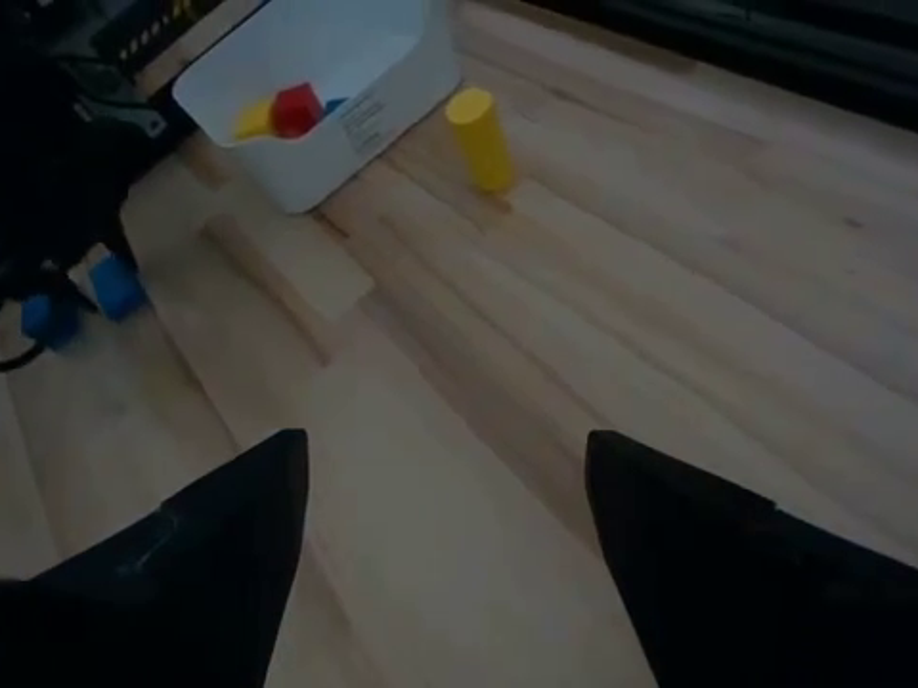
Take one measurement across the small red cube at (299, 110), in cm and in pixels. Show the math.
True size ≈ 3.9 cm
Edge pixels: (272, 119), (319, 104)
Size in the image = sqrt((319 - 272)^2 + (119 - 104)^2) = 49 px
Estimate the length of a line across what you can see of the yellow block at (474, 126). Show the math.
True size ≈ 6.4 cm
Edge pixels: (464, 91), (494, 190)
Size in the image = sqrt((494 - 464)^2 + (190 - 91)^2) = 103 px
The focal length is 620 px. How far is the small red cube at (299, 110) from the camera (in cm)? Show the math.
Depth = focal length * true size / size in the image = 620 * 3.9 / 49 = 49.3 cm
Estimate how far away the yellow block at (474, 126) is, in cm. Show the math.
Depth = focal length * true size / size in the image = 620 * 6.4 / 103 = 38.5 cm
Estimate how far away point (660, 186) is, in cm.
36.3
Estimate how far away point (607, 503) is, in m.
0.097
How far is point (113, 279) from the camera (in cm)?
49.7
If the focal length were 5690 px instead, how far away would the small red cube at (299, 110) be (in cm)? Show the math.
Depth = focal length * true size / size in the image = 5690 * 3.9 / 49 = 452.9 cm
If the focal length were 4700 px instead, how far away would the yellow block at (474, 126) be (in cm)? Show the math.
Depth = focal length * true size / size in the image = 4700 * 6.4 / 103 = 292.0 cm
